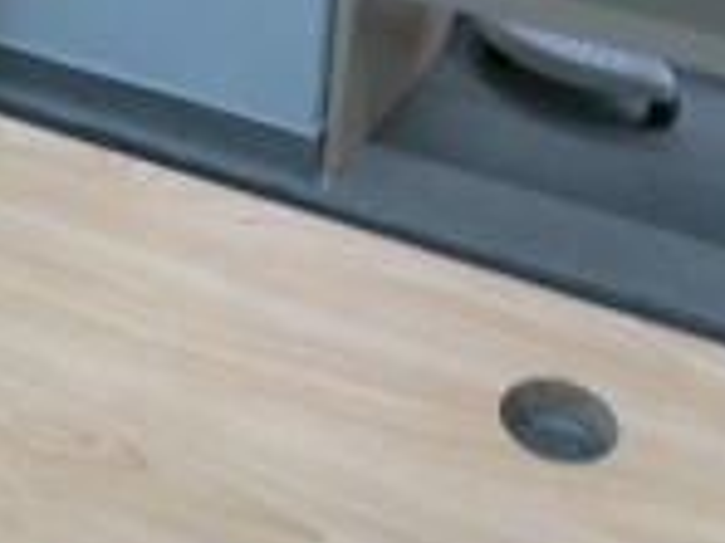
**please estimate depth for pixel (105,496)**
About 0.388 m.

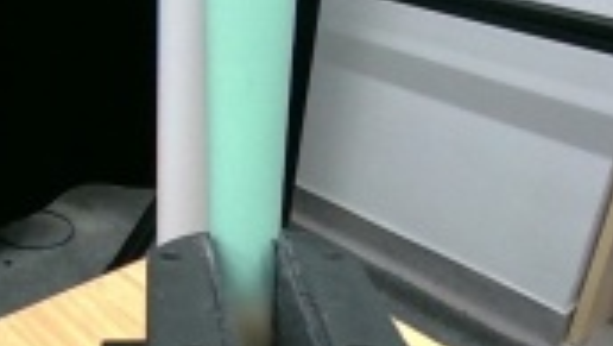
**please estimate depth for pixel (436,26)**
About 1.643 m.

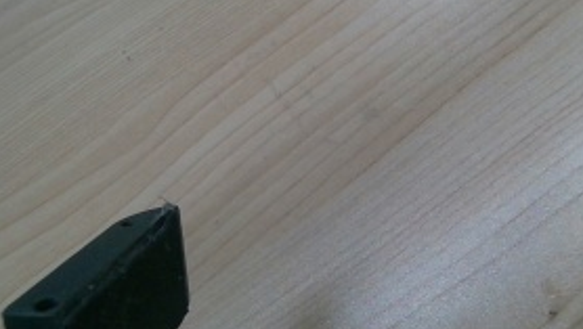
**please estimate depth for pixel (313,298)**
About 0.133 m.

